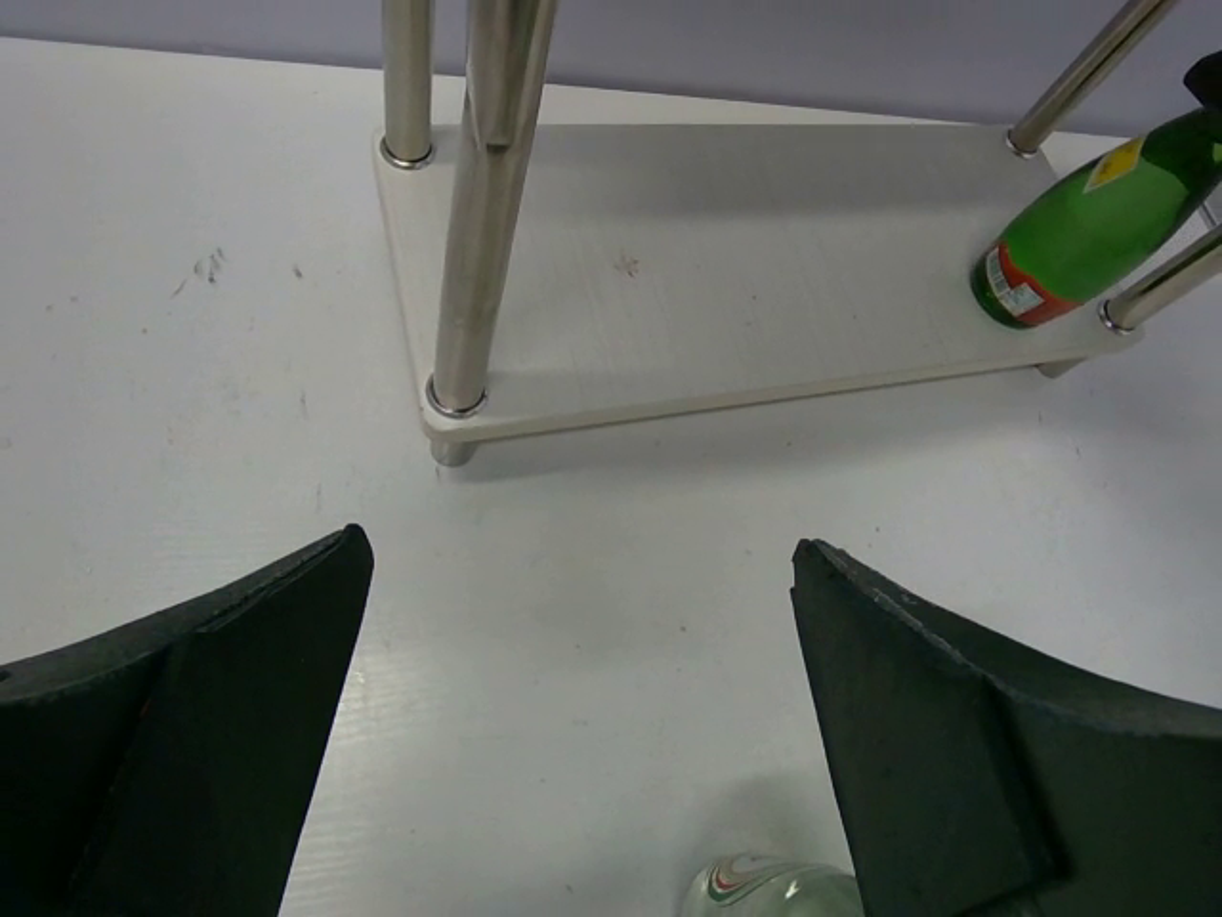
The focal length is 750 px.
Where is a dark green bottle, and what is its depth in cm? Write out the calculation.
Position in the image: (1110, 214)
Edges: (1089, 165), (1158, 246)
Apparent span = √((1158 - 1089)² + (246 - 165)²) = 106 px
Physical span ≈ 6.1 cm
Depth = focal length · physical span / apparent span = 750 · 6.1 / 106 = 43.2 cm
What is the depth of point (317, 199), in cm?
47.2
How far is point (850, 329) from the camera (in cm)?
45.2
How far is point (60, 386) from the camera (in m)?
0.39
